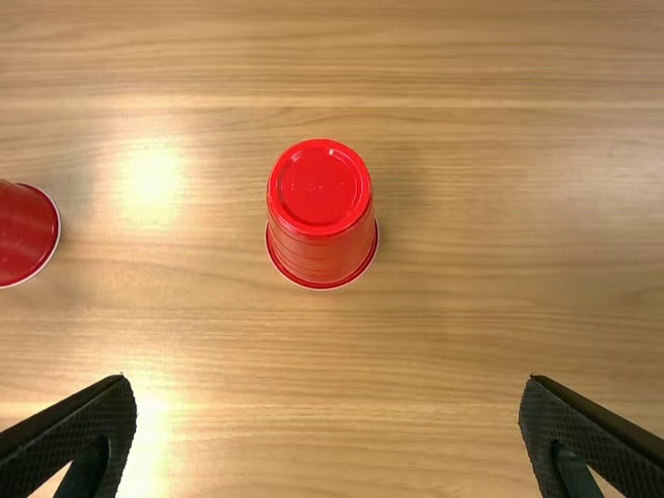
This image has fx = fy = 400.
If I'm looking through this camera, how far away is the point at <281, 464> in metres? -> approximately 0.312 m
What distance separates the point at <206, 406> from the camera in metres? -> approximately 0.321 m
Give an estimate of the distance between the point at <206, 406> and the point at <281, 464>. [metres] -> approximately 0.074 m
How far away does the point at <171, 397> sit from the point where this was shot in metres? -> approximately 0.323 m
What distance is the point at <317, 299> from the camera at in metres? -> approximately 0.340 m
If I'm looking through this camera, how far away is the point at <112, 369> in metres? -> approximately 0.328 m
